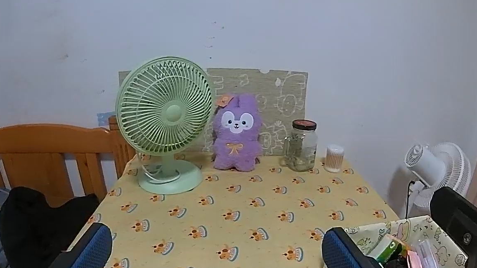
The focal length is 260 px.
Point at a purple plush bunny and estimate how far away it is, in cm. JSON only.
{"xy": [236, 125], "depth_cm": 71.3}
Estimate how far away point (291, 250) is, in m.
0.424
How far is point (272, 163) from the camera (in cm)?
78.3
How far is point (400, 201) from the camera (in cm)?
89.7
